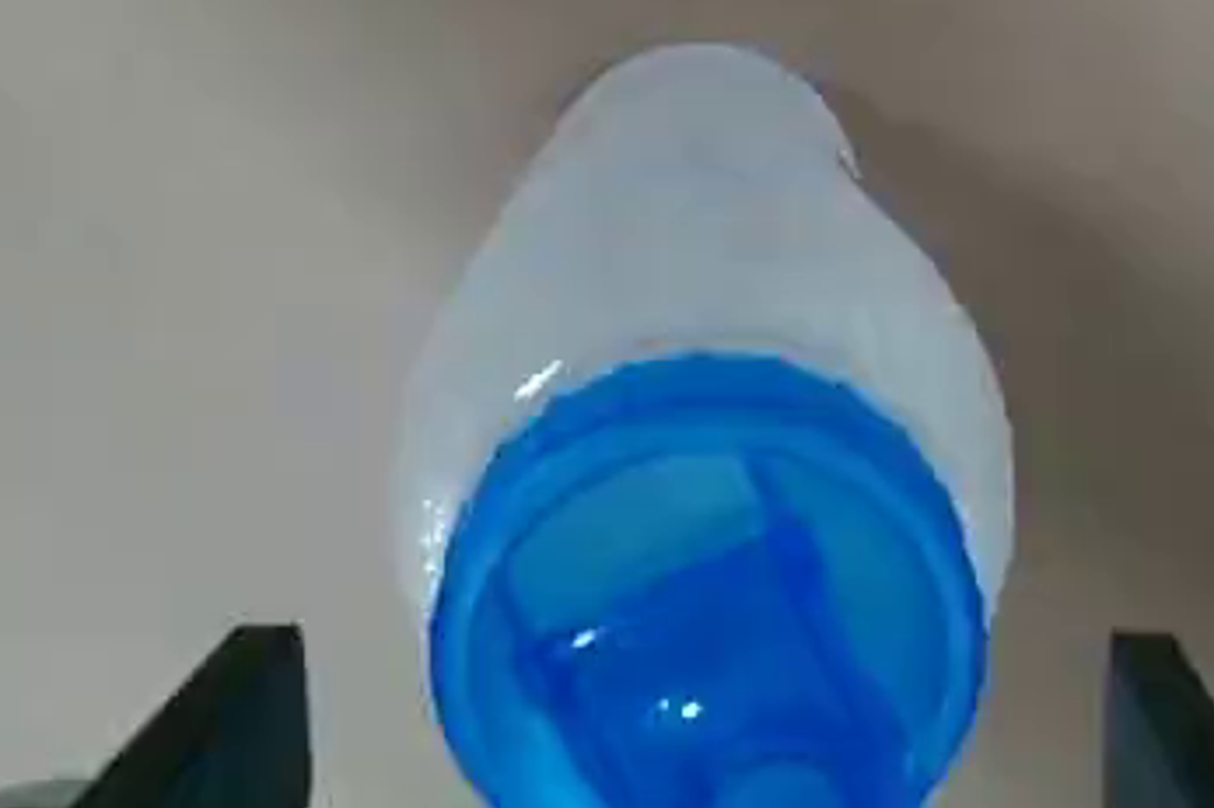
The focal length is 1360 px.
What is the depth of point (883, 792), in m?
0.14
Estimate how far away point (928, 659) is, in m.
0.15
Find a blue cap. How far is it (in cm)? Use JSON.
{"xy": [704, 627], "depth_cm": 14.0}
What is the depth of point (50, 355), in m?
0.38
